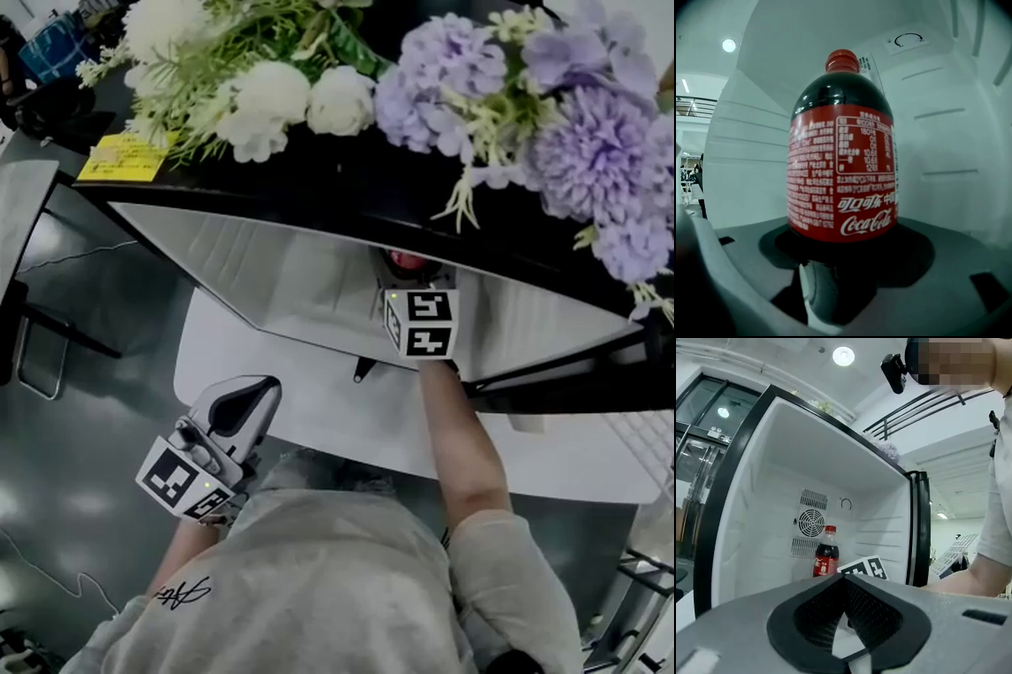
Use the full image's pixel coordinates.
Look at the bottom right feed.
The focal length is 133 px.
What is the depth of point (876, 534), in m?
0.414
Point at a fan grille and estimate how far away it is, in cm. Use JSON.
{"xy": [810, 522], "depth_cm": 38.9}
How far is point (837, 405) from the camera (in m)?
3.271
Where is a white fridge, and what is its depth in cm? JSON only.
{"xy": [766, 506], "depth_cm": 32.3}
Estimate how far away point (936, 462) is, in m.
2.197
